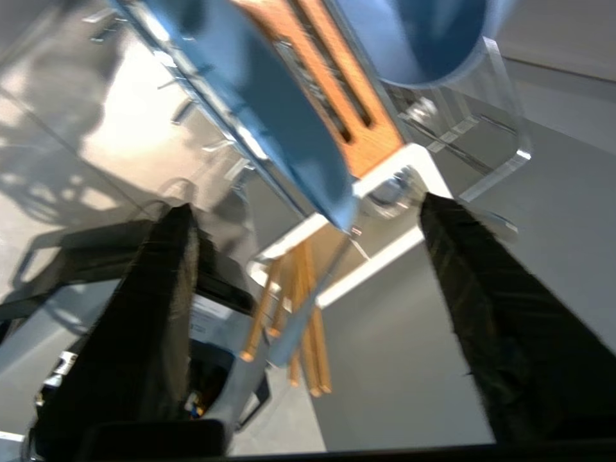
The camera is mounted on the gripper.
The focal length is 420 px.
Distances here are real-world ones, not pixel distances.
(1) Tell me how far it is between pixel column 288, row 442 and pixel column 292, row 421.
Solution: 106 millimeters.
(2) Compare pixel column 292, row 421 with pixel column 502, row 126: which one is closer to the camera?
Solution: Pixel column 502, row 126.
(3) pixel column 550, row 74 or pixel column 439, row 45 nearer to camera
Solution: Pixel column 439, row 45.
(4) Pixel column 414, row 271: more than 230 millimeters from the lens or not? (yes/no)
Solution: Yes.
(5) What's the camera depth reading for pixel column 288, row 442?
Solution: 1429 millimeters.
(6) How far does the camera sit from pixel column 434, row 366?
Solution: 283 millimeters.
